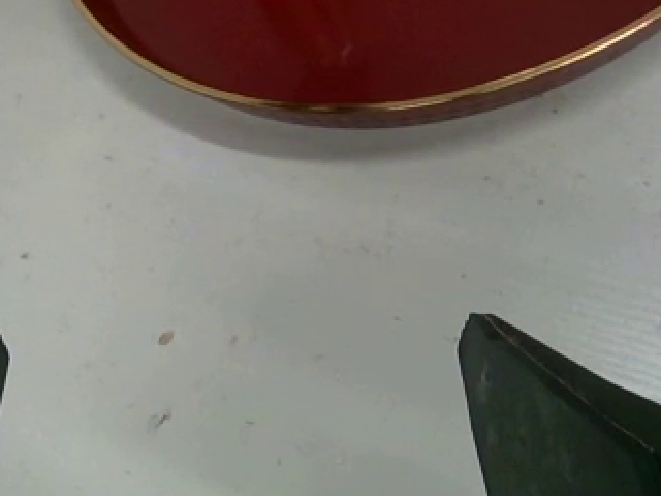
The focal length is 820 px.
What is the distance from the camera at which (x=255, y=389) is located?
25.7 cm

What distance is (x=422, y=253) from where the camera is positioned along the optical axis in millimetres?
261

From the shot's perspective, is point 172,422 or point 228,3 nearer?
point 172,422

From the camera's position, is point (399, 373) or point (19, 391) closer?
point (399, 373)

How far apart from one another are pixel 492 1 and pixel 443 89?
1.51 inches

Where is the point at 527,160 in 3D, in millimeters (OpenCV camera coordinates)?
(62, -28, 265)

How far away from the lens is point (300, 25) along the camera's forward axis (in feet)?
0.98

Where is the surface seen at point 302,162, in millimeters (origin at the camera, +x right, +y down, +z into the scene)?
(-10, -30, 284)

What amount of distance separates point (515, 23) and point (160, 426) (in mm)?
178

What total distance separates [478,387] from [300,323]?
0.12 m

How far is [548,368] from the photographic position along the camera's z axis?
0.12 m

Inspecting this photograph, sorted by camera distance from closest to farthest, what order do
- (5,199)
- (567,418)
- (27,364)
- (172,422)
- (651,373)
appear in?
(567,418)
(651,373)
(172,422)
(27,364)
(5,199)

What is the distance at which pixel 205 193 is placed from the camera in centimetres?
28.9

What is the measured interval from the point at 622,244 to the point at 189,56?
0.17 m

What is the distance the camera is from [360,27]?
29.3 centimetres

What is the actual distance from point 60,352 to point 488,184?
156 millimetres

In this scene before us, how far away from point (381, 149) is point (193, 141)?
7.1 centimetres

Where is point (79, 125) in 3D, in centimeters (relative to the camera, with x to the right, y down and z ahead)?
(-10.0, -4.9, 31.4)

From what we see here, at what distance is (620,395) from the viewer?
0.349ft

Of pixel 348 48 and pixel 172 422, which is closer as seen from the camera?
pixel 172 422

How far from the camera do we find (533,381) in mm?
113

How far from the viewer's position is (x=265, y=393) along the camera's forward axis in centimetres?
25.6

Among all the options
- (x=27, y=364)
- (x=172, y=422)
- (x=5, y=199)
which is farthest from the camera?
(x=5, y=199)
